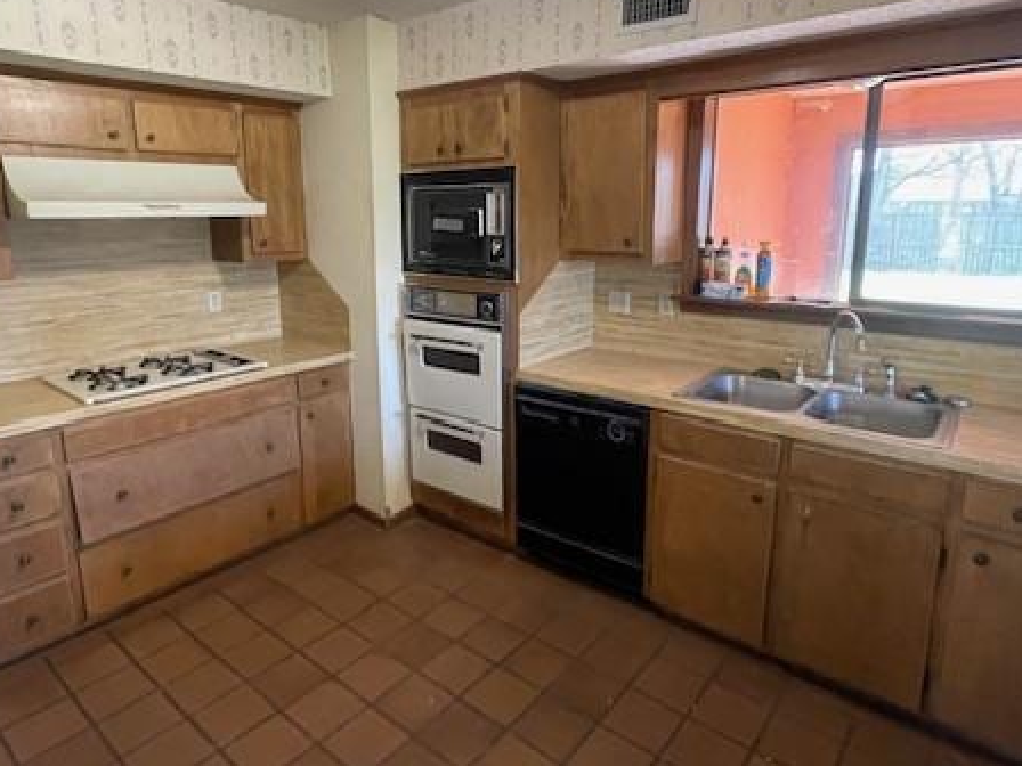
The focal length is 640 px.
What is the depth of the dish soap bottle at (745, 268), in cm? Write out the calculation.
Edge pixels: (745, 246), (743, 296)
Real span ≈ 22.8 cm
Apparent span = √((745 − 743)² + (296 − 246)²) = 50 px
Depth = focal length × real span ÷ apparent span = 640 × 22.8 ÷ 50 = 291.8 cm
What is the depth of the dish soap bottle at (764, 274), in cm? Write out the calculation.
Edge pixels: (766, 241), (762, 299)
Real span ≈ 26.0 cm
Apparent span = √((766 − 762)² + (299 − 241)²) = 58 px
Depth = focal length × real span ÷ apparent span = 640 × 26.0 ÷ 58 = 286.9 cm
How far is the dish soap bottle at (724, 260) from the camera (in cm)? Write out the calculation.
Edge pixels: (724, 237), (722, 282)
Real span ≈ 20.5 cm
Apparent span = √((724 − 722)² + (282 − 237)²) = 45 px
Depth = focal length × real span ÷ apparent span = 640 × 20.5 ÷ 45 = 291.6 cm
